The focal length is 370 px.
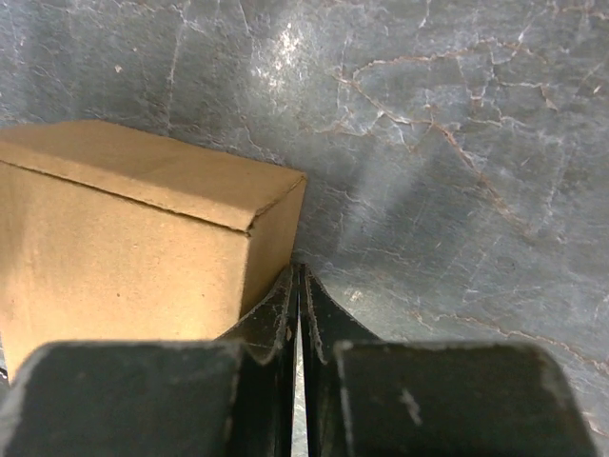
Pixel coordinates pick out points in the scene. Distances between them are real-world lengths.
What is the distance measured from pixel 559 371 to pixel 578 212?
0.108m

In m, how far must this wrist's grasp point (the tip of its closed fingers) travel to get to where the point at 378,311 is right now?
0.036

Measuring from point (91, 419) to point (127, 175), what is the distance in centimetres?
8.3

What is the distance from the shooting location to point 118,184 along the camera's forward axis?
100mm

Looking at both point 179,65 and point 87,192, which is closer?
point 87,192

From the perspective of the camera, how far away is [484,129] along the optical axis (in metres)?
0.116

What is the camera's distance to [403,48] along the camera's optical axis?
0.114 m

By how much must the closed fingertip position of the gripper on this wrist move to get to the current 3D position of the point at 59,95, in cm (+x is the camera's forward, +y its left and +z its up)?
(0.3, 9.8, 7.3)

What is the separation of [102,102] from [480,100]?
0.459 ft

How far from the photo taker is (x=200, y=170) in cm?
11.5

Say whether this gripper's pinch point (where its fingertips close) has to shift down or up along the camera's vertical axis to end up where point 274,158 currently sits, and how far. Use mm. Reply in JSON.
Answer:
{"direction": "up", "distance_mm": 44}

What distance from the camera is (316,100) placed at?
0.126m

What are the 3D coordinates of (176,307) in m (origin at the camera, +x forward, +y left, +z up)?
(0.108, 0.037, -0.023)

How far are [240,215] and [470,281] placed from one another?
0.297ft

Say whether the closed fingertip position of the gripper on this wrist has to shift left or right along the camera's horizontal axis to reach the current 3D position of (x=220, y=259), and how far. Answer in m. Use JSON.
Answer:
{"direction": "left", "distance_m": 0.020}

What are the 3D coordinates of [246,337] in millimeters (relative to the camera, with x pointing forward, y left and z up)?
(81, 12, -23)

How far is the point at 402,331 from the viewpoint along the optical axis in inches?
5.95

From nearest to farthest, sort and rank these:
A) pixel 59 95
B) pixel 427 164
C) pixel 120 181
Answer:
1. pixel 120 181
2. pixel 427 164
3. pixel 59 95

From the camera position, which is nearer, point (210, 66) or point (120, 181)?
point (120, 181)

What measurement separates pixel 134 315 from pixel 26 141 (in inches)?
2.44

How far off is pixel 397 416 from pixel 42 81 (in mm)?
184

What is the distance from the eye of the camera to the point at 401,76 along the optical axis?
0.117 metres

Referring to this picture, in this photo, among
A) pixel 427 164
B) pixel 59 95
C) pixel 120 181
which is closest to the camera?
pixel 120 181

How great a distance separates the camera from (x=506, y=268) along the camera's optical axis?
0.427 feet

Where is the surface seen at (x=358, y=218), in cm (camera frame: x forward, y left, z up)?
(13.8, -2.0, 0.4)

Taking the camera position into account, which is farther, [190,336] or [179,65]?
[179,65]

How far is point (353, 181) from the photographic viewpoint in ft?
0.437
